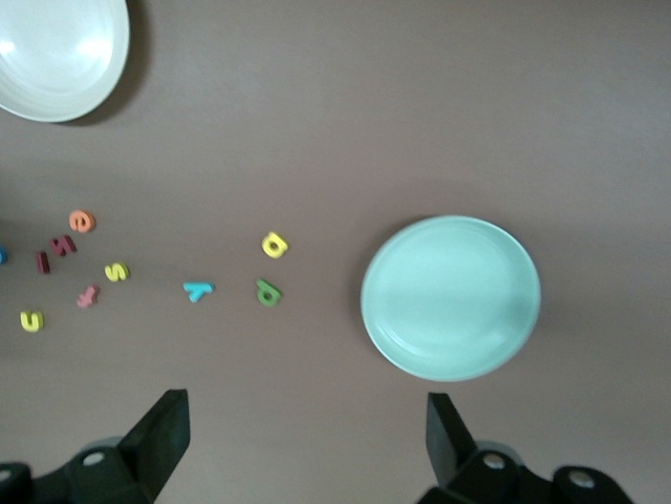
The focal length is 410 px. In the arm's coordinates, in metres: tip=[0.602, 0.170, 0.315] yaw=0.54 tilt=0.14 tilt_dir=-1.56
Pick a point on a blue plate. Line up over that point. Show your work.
Blue plate: at (451, 291)
Spot straight below the gripper: (345, 239)
Gap right in the picture ≈ 0.124 m
Gap up in the picture ≈ -0.060 m
Picture right, in the arm's axes = (cos(yaw), sin(yaw)) = (cos(0.54), sin(0.54)) = (0.858, 0.514)
Picture up, in the arm's axes = (-sin(yaw), cos(yaw)) = (-0.514, 0.858)
Move = gap right × picture right + gap up × picture up = 0.124 × (0.858, 0.514) + (-0.060) × (-0.514, 0.858) = (0.137, 0.012) m
New position = tip + move = (0.602, 0.170) + (0.137, 0.012) = (0.739, 0.182) m
Distance to move = √(0.137² + 0.012²) = 0.138 m
Lined up already (within 0.02 m)? 0.138 ≥ 0.02, so no
